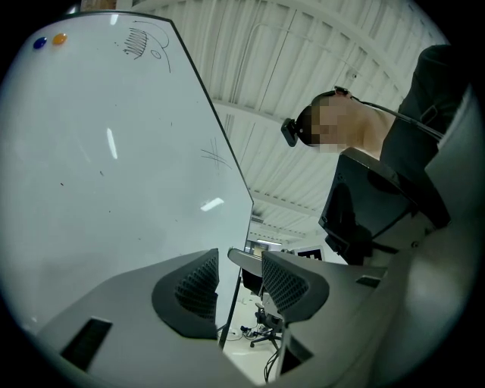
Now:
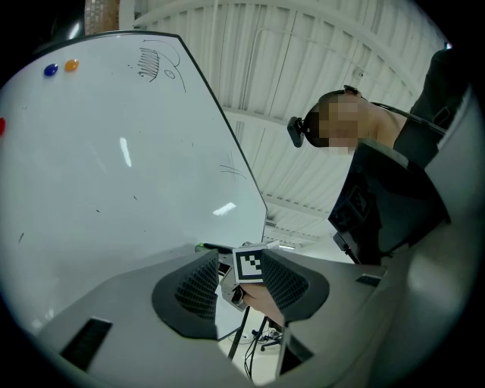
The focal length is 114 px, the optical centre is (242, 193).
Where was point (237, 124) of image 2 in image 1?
[227, 117]
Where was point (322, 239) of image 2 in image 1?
[308, 235]
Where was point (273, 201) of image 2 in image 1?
[260, 197]
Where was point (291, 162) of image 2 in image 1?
[280, 159]
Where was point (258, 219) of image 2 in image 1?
[244, 214]
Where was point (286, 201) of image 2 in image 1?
[274, 197]
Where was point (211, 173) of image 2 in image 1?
[191, 158]
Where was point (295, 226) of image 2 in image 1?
[282, 223]
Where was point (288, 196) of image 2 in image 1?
[275, 193]
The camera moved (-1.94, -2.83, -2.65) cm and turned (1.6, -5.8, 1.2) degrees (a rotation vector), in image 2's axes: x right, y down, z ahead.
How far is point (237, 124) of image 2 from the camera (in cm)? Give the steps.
Same point in image 1: (227, 117)
Lens distortion: too large to triangulate
Estimated depth ≈ 159.3 cm
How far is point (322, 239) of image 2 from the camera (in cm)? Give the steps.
Same point in image 1: (308, 235)
Lens distortion: too large to triangulate
Estimated depth ≈ 366.5 cm
